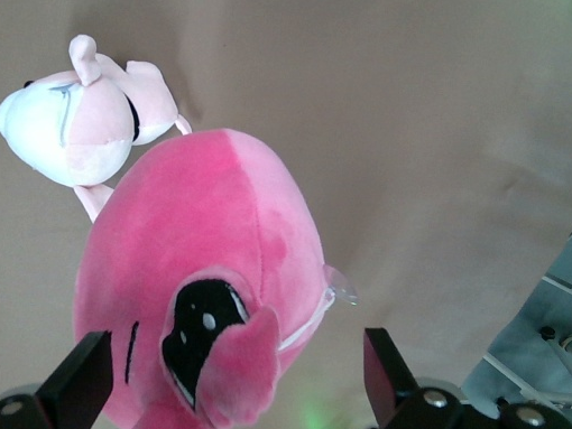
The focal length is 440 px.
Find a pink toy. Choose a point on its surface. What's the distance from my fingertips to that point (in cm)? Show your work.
Where the fingertips would meet: at (237, 336), depth ≈ 16.4 cm
Pink toy: at (204, 274), depth ≈ 14.7 cm
Ahead = object depth − fingertip depth = 14.7 − 16.4 = -1.7 cm
Right of the fingertips ≈ -1.0 cm
Down from the fingertips ≈ -2.7 cm
Total distance = √(ahead² + right² + down²) = √((-1.7)² + (-1.0)² + (-2.7)²) = 3.3 cm
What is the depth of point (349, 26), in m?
0.520
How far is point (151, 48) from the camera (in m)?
0.498
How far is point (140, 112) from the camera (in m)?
0.445
